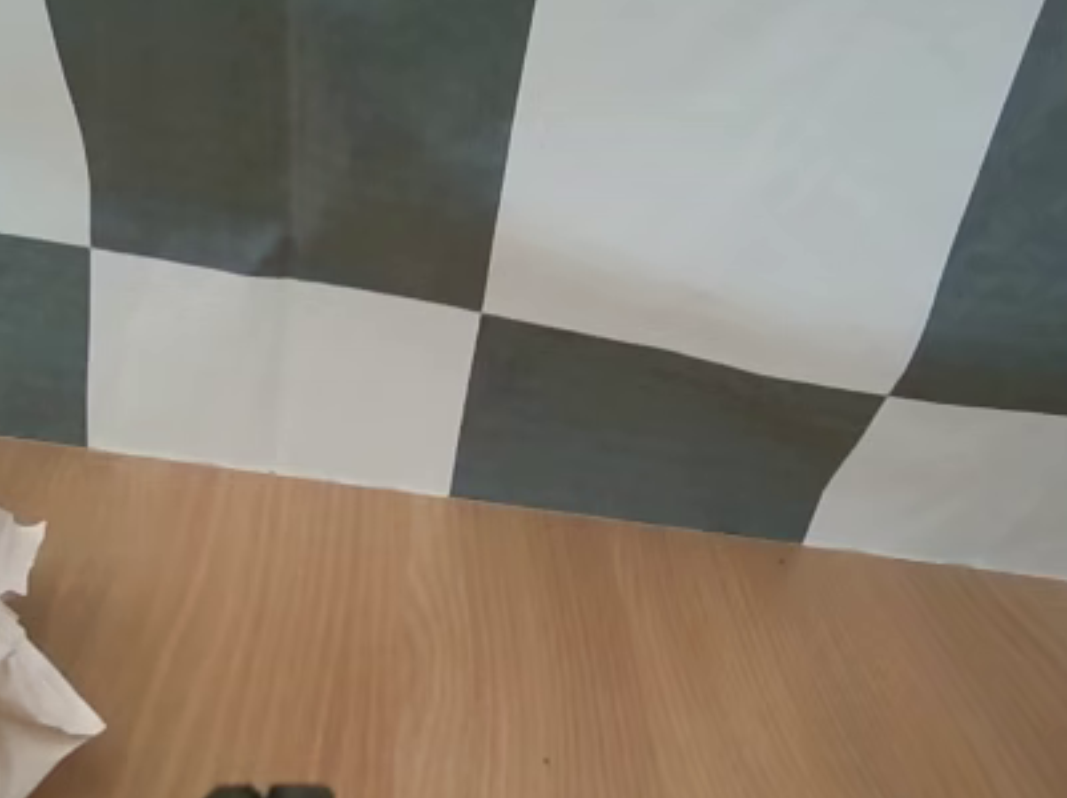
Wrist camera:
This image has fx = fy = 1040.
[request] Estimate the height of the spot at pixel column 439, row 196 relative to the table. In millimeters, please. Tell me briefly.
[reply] Its height is 136 mm.
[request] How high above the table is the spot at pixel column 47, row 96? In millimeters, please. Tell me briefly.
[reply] Its height is 148 mm.
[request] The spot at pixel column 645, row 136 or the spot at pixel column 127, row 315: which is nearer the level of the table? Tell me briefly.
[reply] The spot at pixel column 127, row 315 is lower.
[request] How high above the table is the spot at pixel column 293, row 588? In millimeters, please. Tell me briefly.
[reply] It's 0 mm up.
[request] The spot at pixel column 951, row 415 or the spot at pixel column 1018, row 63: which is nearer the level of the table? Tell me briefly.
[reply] The spot at pixel column 951, row 415 is lower.
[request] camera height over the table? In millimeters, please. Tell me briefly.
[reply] The camera is at 229 mm.
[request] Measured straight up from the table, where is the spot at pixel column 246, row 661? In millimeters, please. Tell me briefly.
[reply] Its height is 0 mm.
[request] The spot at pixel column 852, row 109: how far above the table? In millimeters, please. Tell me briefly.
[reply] It's 185 mm up.
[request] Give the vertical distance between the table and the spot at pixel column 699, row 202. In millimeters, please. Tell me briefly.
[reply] Its height is 148 mm.
